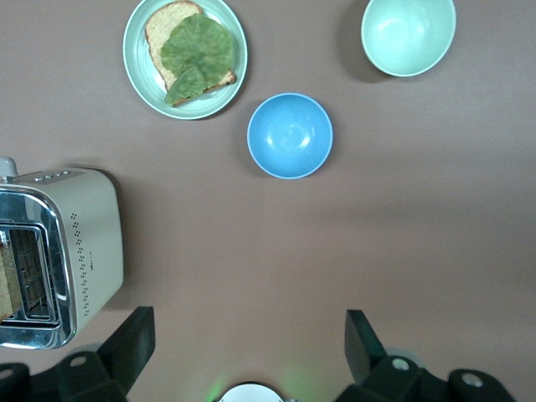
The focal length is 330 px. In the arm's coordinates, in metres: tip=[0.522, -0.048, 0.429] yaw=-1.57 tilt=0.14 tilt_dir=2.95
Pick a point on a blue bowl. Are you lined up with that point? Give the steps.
Blue bowl: pixel (289, 129)
Spot straight below the gripper: (271, 185)
Error right in the image ≈ 0.033 m
Error up in the image ≈ 0.098 m
Image right, in the arm's axes = (cos(yaw), sin(yaw)) = (cos(-1.57), sin(-1.57)) = (0.001, -1.000)
Image up, in the arm's axes = (-sin(yaw), cos(yaw)) = (1.000, 0.001)
Move = error right * image right + error up * image up = 0.033 * (0.001, -1.000) + 0.098 * (1.000, 0.001) = (0.098, -0.033) m
Target = tip + move = (0.522, -0.048) + (0.098, -0.033) = (0.620, -0.081) m
Distance to move = sqrt(0.098^2 + (-0.033)^2) = 0.103 m
Lined up (within 0.02 m)? 0.103 >= 0.02, so no
